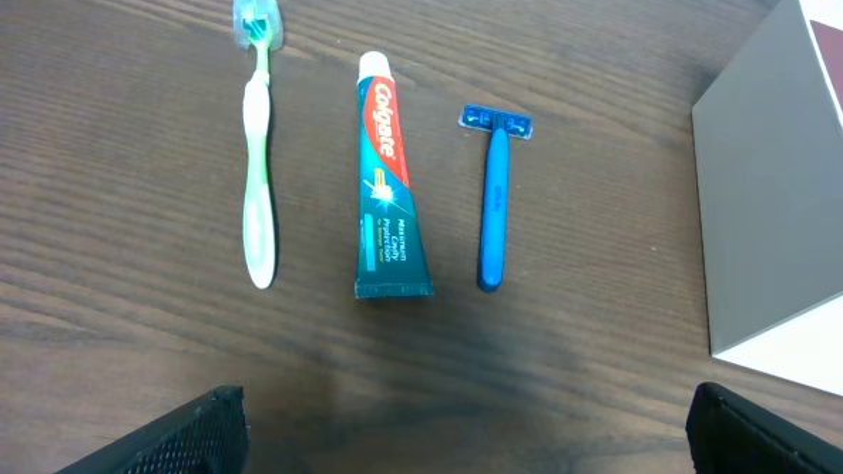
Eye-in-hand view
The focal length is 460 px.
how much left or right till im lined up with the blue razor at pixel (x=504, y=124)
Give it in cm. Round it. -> right by 3
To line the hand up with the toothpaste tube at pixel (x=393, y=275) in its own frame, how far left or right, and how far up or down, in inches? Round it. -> left by 1, then down by 1
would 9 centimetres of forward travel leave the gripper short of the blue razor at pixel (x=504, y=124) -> yes
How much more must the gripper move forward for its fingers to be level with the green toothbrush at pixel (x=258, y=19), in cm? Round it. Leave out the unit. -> 22
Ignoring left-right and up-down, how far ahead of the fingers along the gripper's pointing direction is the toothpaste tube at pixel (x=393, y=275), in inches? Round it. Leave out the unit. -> 4
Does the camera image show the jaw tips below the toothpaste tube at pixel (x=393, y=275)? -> yes
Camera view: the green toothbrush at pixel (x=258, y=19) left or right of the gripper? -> left
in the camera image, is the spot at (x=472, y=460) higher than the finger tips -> no
